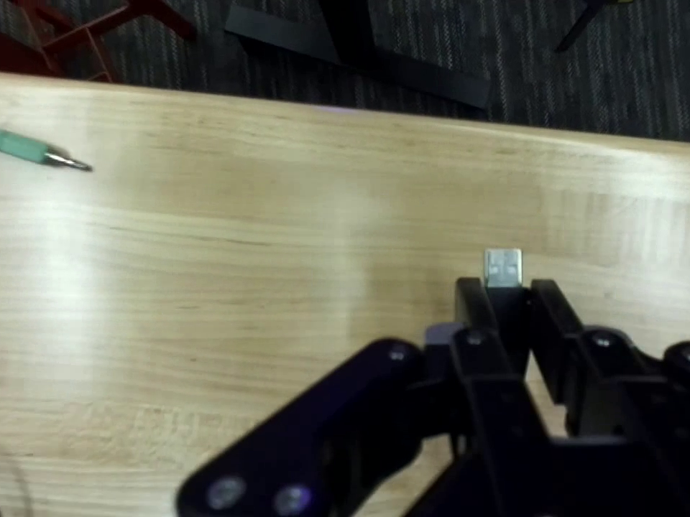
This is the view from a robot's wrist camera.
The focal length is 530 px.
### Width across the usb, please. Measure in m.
About 0.012 metres, judging by the image.

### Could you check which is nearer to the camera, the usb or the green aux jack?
Looks like the usb.

